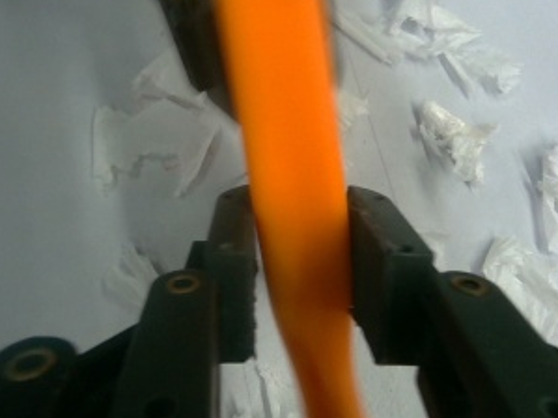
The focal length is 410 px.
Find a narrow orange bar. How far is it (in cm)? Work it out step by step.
Position in the image: (286, 114)
Opposite edges: (253, 203), (345, 190)
Size in pixels = √((345 − 253)² + (203 − 190)²) = 93 px
Real size ≈ 2.1 cm
Depth = focal length × real size / size in pixels = 410 × 2.1 / 93 = 9.3 cm
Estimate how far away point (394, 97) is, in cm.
22.0
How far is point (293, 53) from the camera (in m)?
0.08
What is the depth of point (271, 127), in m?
0.09
